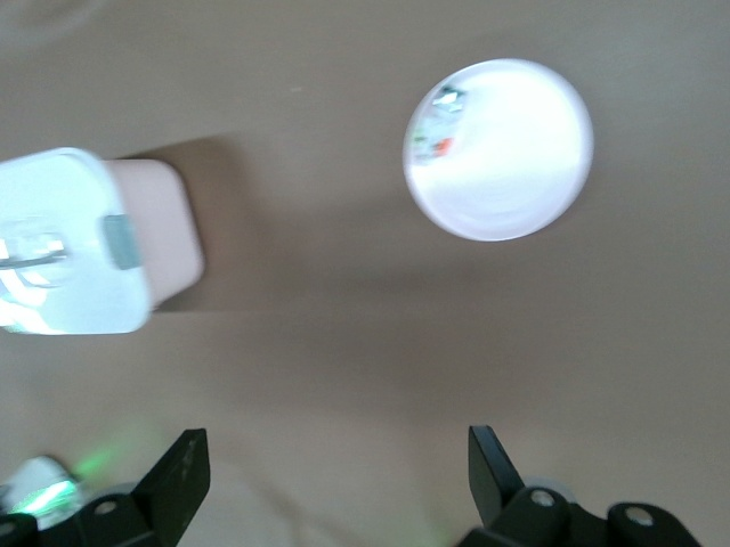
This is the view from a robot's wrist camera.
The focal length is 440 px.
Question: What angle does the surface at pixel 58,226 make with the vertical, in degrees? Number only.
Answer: 88

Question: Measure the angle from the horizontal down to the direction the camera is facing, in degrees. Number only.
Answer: 61

